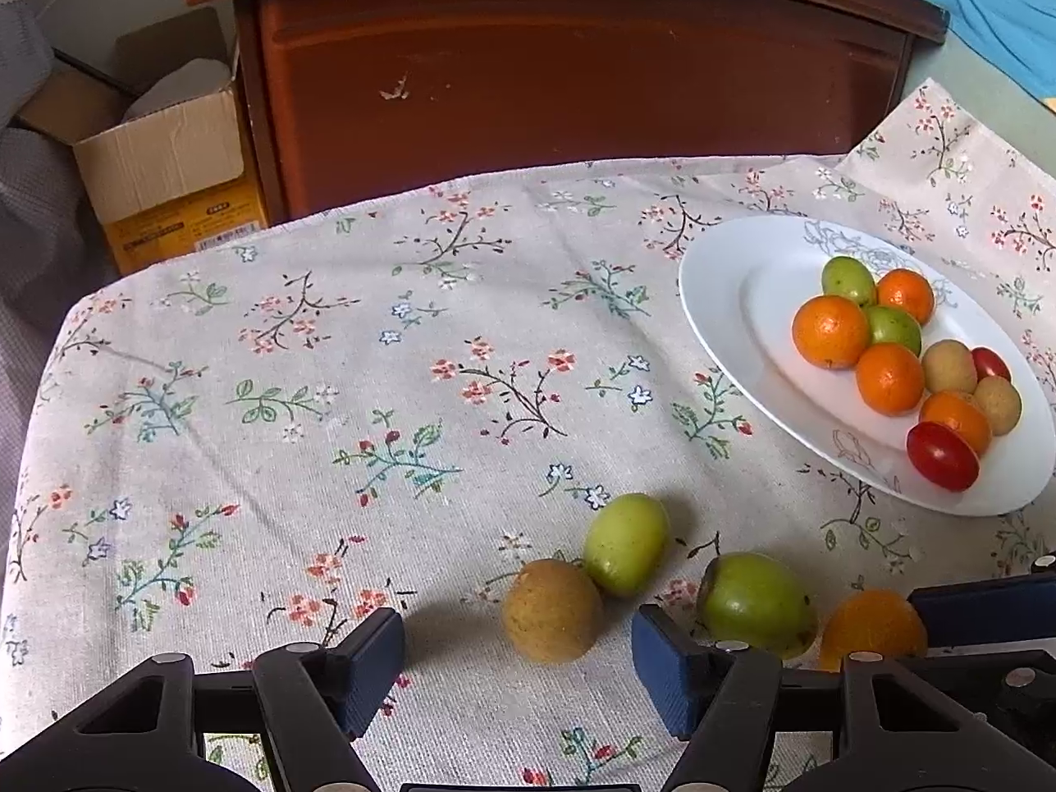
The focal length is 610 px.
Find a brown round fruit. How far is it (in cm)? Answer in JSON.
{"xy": [997, 399], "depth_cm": 20.4}
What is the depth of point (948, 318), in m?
0.269
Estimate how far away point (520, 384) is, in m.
0.229
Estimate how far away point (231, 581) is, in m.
0.172
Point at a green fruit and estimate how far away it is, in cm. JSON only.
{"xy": [628, 536], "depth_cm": 16.7}
